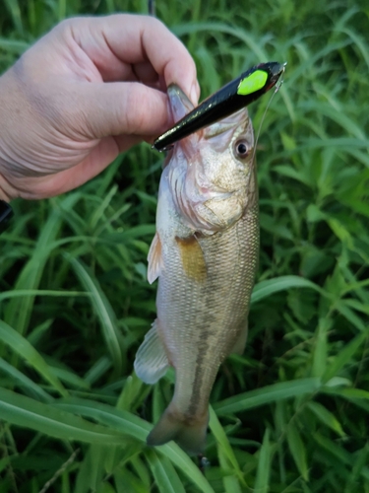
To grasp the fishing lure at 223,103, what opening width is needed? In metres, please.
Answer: Looks like 0.016 metres.
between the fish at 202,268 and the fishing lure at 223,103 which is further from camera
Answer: The fish is further.
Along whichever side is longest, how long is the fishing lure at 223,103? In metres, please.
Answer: My estimate is 0.092 metres.
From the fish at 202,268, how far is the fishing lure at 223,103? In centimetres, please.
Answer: Approximately 13.7 centimetres.
